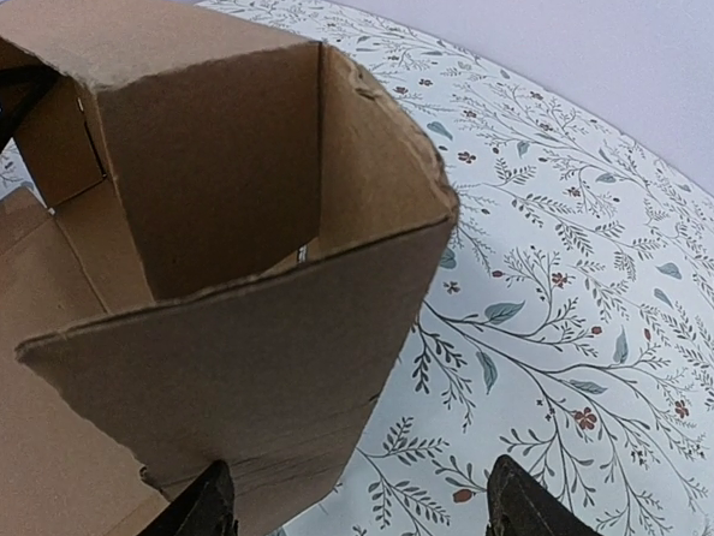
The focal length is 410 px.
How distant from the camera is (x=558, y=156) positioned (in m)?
0.38

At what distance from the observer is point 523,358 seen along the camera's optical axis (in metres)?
0.24

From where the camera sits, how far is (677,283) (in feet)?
0.94

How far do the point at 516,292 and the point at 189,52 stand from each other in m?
0.25

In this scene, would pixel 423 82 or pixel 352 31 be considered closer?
pixel 423 82

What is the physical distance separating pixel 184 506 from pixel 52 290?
0.836ft

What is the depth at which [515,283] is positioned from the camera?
0.905ft

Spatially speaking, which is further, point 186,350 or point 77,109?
point 77,109

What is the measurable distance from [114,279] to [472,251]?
255 millimetres

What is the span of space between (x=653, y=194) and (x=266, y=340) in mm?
455

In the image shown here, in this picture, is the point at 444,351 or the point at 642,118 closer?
the point at 444,351

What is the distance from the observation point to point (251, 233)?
0.11 meters

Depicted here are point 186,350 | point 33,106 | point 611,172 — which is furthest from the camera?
point 611,172

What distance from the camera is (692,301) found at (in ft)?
0.91

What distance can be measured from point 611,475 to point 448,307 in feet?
0.50

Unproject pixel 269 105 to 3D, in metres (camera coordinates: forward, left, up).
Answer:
(0.093, 0.021, 0.040)

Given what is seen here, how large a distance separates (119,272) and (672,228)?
49.1 centimetres

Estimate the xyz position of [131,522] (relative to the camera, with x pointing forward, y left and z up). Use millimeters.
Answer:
(169, 122, -138)

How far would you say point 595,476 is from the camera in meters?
0.20

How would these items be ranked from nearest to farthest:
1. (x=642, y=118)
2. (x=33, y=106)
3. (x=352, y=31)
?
(x=33, y=106), (x=642, y=118), (x=352, y=31)

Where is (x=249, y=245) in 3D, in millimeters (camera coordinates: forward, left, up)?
(113, 30, 6)

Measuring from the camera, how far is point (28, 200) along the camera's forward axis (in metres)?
0.29

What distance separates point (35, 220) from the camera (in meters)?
0.27
